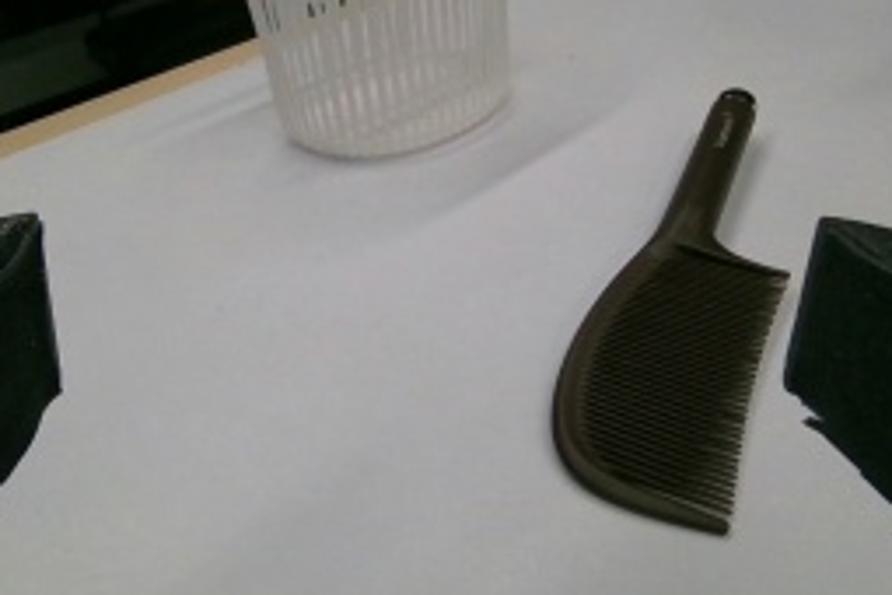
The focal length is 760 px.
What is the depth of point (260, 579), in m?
0.186
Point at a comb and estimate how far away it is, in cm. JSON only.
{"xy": [673, 355], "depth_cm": 22.4}
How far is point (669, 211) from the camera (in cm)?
27.8
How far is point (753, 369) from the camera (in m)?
0.221
